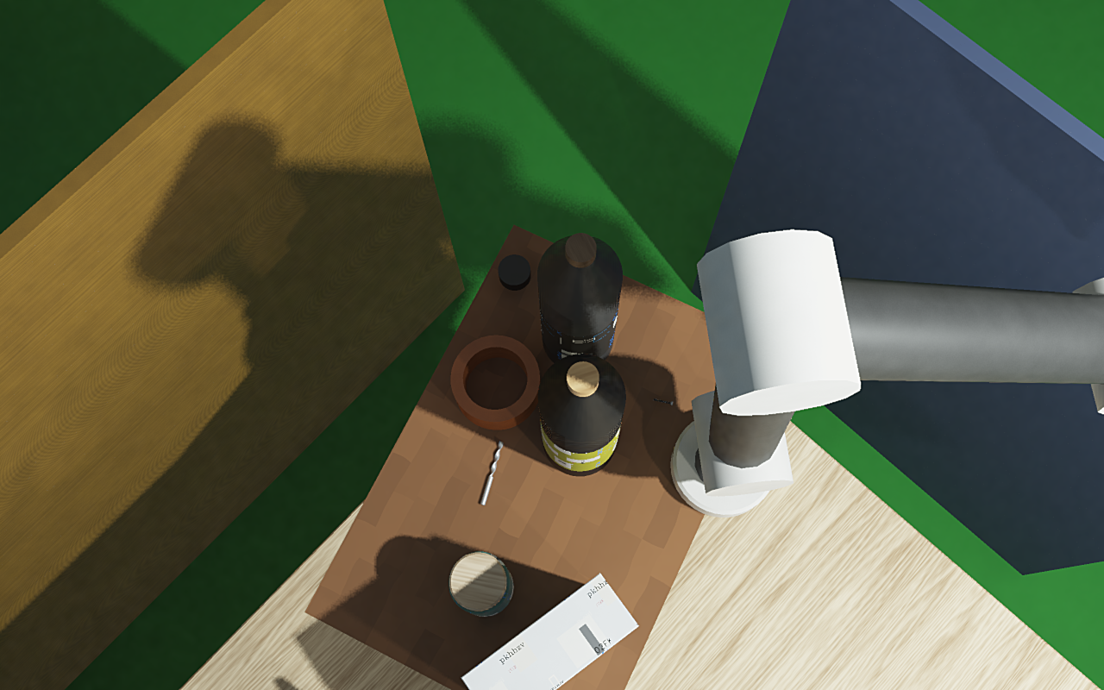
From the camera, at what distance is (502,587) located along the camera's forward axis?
3.807ft

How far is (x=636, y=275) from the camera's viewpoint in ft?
7.552

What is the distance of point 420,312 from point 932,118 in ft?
3.867

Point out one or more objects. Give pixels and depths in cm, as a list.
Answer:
- jar [480, 584]: 116.2 cm
- bottle [579, 297]: 109.8 cm

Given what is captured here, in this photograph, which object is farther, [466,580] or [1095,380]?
[466,580]

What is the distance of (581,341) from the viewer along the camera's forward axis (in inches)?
47.67

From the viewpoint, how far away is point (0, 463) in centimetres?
133.7

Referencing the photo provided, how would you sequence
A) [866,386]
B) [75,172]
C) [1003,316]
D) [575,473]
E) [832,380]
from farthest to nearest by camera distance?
[866,386] → [575,473] → [75,172] → [1003,316] → [832,380]

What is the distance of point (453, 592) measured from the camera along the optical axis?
1.160 m

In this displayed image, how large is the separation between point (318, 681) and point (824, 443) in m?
1.263

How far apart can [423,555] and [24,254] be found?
53.7 centimetres

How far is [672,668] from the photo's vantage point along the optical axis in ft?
4.089

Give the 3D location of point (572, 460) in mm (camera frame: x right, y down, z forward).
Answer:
(22, 126, 1200)

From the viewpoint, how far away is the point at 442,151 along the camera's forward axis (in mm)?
2385

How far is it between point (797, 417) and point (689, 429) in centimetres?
99.1

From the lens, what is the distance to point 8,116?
7.945ft

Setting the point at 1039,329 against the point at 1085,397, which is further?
the point at 1085,397

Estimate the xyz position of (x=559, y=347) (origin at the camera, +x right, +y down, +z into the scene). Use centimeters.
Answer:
(0.8, 0.2, 125.4)
